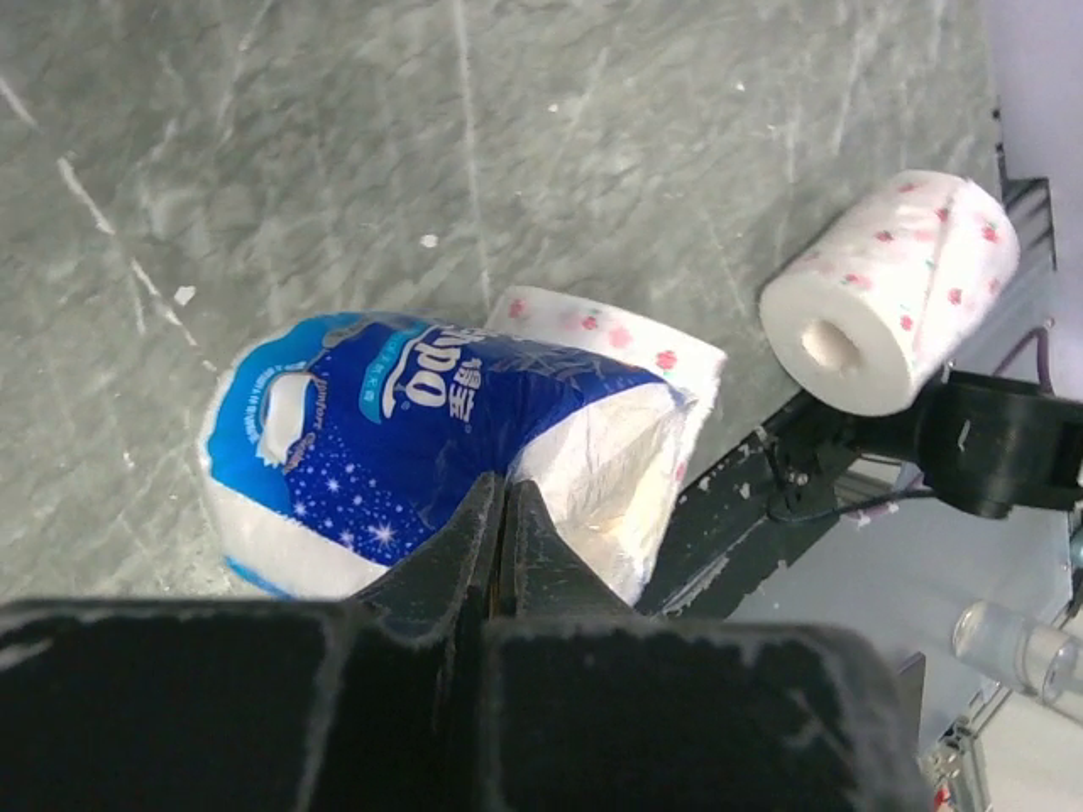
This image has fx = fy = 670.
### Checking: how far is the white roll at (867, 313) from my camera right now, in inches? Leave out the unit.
14.6

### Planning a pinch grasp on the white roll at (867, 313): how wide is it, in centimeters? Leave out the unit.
10.3

